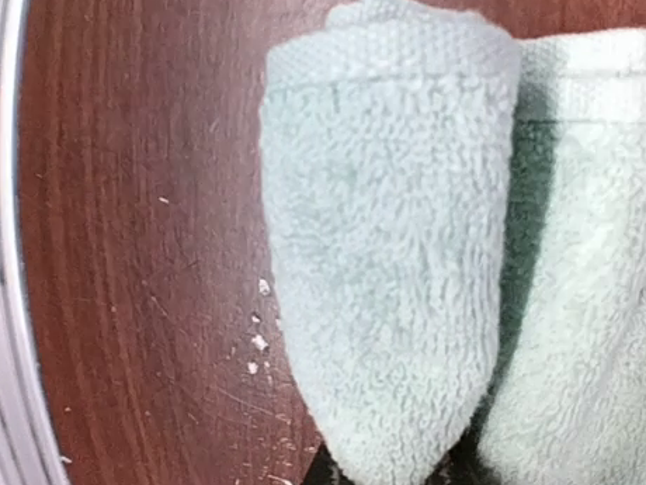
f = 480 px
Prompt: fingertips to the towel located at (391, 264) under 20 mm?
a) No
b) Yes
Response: a)

